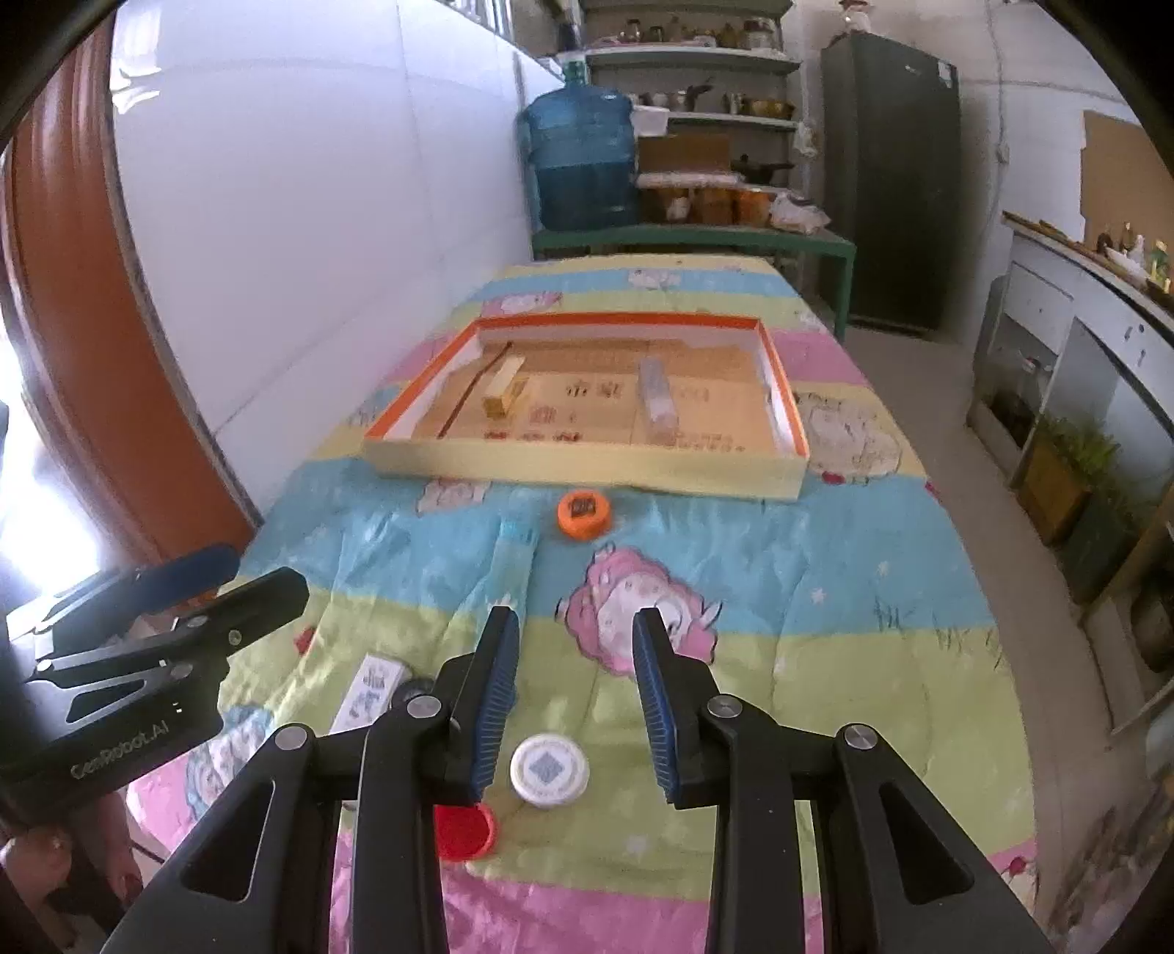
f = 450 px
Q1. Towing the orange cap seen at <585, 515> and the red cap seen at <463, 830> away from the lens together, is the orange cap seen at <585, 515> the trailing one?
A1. no

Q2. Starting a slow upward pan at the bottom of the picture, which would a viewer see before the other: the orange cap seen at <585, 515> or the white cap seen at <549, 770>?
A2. the white cap

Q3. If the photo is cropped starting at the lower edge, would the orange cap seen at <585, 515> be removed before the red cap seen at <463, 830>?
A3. no

